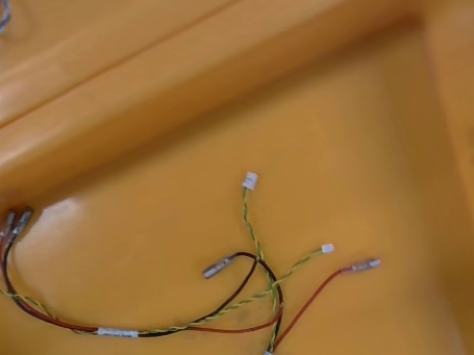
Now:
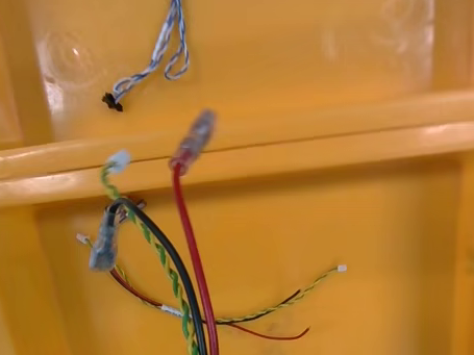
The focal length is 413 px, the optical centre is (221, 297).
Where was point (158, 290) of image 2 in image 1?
[88, 313]
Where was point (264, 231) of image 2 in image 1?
[189, 198]
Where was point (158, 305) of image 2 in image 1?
[94, 330]
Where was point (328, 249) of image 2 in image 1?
[279, 194]
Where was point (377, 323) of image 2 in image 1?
[376, 269]
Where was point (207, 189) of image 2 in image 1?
[100, 168]
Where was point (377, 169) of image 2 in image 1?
[307, 65]
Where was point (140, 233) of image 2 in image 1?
[40, 250]
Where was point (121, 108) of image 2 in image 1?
out of view
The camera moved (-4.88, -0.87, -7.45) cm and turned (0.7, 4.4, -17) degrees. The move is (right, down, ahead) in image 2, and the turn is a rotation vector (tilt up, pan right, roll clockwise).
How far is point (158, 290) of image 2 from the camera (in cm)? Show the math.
Match in image 1: (88, 313)
Lens distortion: small
Corrected for the turn = (88, 313) rotated by (-0.7, -4.4, 17) degrees = (53, 273)
Parallax in x = 53 − 158 = -105 px
Pixels from centre = 53 − 221 = -168 px
Depth = (focal length × move right − pixels from centre × move ahead) / parallax = (413 × (-4.88) − (-168) × (-7.45)) / (-105) = (-2015.44 − 1251.6) / (-105) = -3267.04 / (-105) = 31.1 cm
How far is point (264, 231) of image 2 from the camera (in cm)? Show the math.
Match in image 1: (189, 198)
Lens distortion: small
Corrected for the turn = (189, 198) rotated by (-0.7, -4.4, 17) degrees = (187, 193)
Parallax in x = 187 − 264 = -77 px
Pixels from centre = 187 − 221 = -34 px
Depth = (focal length × move right − pixels from centre × move ahead) / parallax = (413 × (-4.88) − (-34) × (-7.45)) / (-77) = (-2015.44 − 253.3) / (-77) = -2268.74 / (-77) = 29.5 cm
